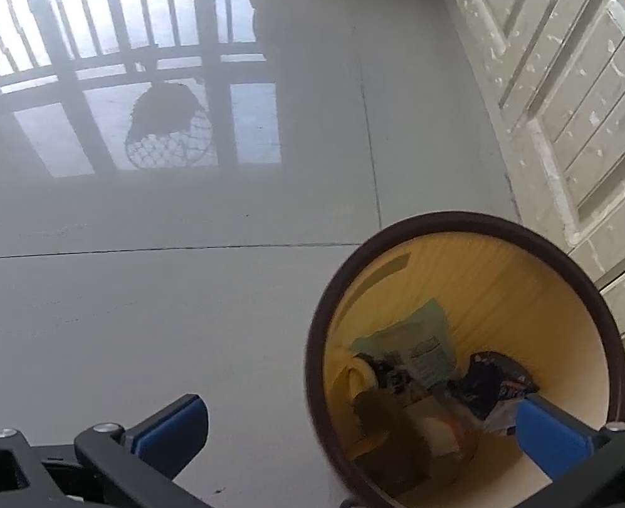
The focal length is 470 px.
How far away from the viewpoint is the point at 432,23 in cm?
91.2

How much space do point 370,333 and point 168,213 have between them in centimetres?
35.5

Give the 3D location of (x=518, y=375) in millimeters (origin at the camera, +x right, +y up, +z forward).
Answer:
(204, -120, 423)

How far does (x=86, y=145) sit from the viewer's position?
0.718 metres

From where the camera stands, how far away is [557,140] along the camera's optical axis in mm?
526

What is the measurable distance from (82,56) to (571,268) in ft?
3.136

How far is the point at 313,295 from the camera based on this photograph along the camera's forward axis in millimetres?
608

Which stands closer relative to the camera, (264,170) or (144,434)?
(144,434)

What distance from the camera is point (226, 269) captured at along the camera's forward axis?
0.621m

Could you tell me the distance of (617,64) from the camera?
0.389 metres

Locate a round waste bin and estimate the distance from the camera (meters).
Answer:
[602, 308], 0.322 meters

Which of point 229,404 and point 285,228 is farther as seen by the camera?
point 285,228

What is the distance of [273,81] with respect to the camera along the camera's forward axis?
796mm

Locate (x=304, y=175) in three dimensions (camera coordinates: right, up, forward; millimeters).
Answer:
(-12, 117, 698)

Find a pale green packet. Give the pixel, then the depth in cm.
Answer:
[417,344], 46.2 cm

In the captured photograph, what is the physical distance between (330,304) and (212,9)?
85.6 centimetres

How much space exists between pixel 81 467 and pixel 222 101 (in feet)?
2.487

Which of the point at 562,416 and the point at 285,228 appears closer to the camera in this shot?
the point at 562,416

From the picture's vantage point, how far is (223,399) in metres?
0.540
